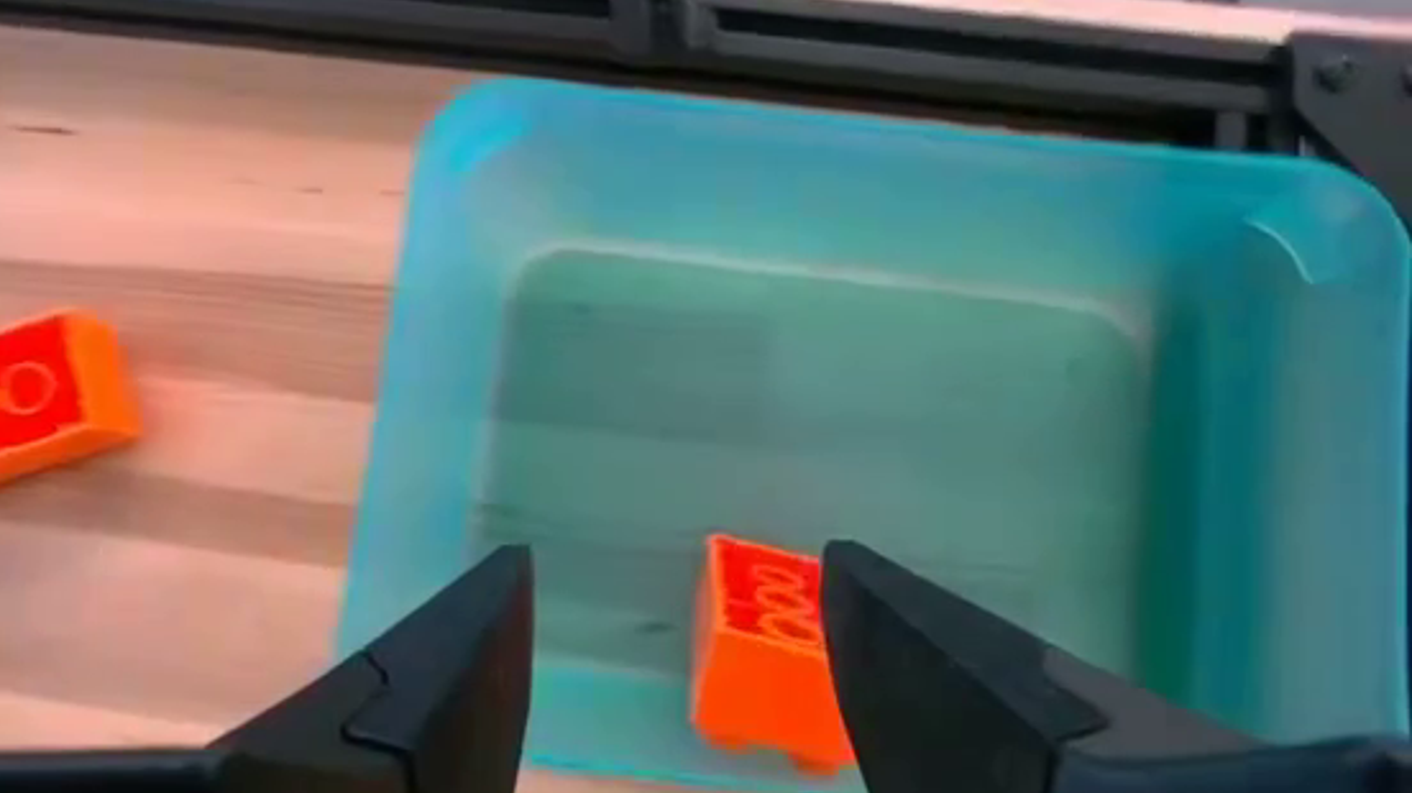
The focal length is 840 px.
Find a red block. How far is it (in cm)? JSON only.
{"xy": [768, 643], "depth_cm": 16.7}
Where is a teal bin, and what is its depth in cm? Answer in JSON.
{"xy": [850, 277], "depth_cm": 22.5}
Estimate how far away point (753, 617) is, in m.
0.174
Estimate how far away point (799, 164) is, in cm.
18.2
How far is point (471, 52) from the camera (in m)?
0.232
